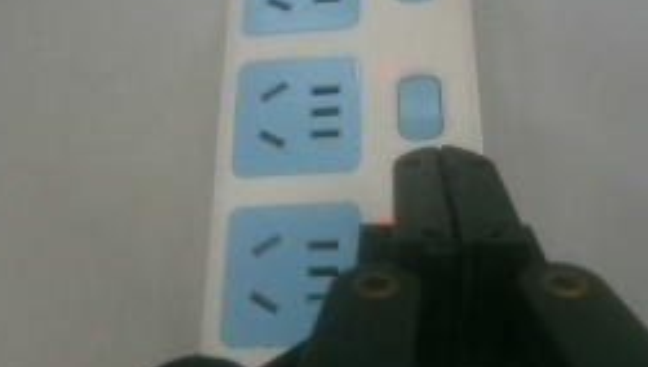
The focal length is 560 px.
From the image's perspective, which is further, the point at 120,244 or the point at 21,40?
the point at 21,40

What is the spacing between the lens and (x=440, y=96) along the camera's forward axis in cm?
14.4

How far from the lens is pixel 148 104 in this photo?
0.20 metres

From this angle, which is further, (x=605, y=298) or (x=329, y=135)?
(x=329, y=135)

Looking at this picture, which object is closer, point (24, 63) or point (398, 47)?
point (398, 47)

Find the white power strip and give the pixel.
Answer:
[218,143]

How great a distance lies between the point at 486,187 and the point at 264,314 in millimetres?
70

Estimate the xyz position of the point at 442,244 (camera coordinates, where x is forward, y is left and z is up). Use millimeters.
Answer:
(77, -17, -8)

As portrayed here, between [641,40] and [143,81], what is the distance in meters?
0.17

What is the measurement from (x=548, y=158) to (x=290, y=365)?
12.2 centimetres

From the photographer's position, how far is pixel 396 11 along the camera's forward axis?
6.07 inches

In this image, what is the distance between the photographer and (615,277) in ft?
0.49

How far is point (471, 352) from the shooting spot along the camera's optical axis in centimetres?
7.7

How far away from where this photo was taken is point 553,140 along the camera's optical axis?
0.16 m

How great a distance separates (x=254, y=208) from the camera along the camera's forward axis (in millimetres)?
146

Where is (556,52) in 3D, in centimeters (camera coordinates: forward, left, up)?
(17.1, -7.5, 4.2)

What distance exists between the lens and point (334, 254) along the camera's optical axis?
0.14 m

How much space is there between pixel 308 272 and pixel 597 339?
3.41 inches
